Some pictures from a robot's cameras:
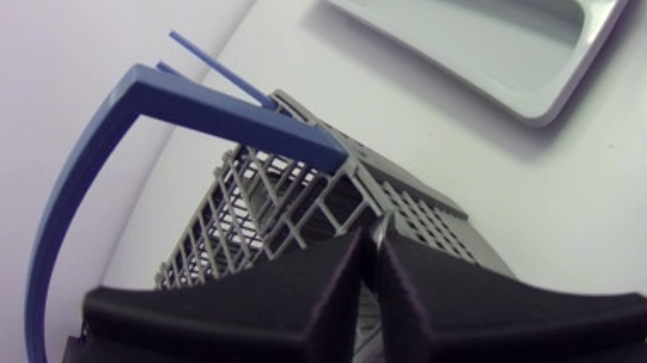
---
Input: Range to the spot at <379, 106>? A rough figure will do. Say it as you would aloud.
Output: thirty-two centimetres
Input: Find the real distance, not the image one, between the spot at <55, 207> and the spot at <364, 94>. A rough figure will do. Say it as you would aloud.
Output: twenty-eight centimetres
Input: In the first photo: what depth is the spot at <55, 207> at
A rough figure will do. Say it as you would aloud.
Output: eleven centimetres
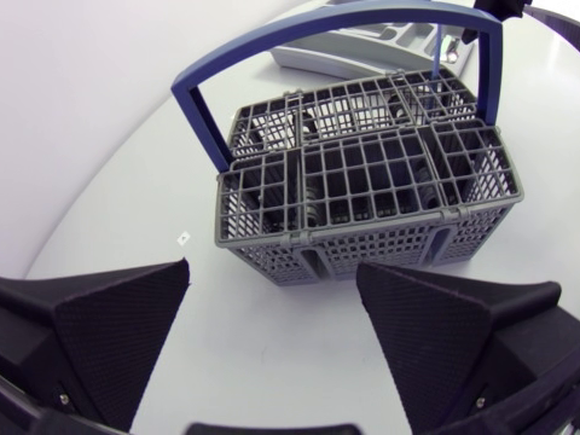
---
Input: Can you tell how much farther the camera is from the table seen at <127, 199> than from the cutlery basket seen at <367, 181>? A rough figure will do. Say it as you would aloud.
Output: twenty-six centimetres
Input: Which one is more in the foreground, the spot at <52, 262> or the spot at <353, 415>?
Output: the spot at <353, 415>
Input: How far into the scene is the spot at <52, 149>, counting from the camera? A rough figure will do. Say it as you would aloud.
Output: forty-two centimetres
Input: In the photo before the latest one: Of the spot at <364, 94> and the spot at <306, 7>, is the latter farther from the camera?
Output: yes
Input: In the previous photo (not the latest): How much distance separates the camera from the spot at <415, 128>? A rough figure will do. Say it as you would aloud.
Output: twenty-nine centimetres
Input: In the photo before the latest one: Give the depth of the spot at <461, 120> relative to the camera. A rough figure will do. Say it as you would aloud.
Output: twenty-six centimetres
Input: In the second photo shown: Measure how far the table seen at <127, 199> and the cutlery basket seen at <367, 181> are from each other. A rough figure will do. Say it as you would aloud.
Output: forty-three centimetres
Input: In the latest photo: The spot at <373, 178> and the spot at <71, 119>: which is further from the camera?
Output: the spot at <71, 119>
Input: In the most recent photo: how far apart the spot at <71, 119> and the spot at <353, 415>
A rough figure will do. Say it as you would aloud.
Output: sixty-nine centimetres
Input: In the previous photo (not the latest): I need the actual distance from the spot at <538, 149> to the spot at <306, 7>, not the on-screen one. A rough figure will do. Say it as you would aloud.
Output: thirty-eight centimetres
